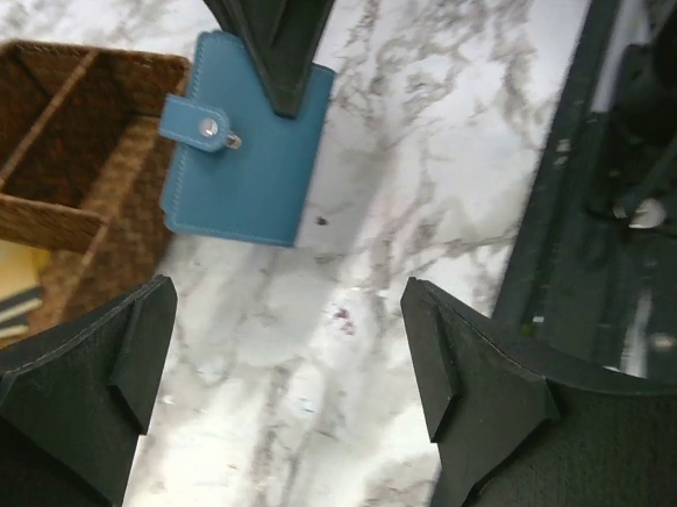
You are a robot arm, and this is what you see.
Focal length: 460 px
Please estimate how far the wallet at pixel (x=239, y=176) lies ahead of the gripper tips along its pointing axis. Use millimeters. 97 millimeters
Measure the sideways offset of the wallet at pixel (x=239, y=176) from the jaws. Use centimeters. 3.0 centimeters to the left
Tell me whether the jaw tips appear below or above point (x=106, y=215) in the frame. below
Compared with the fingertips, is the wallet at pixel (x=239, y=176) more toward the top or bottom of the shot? top
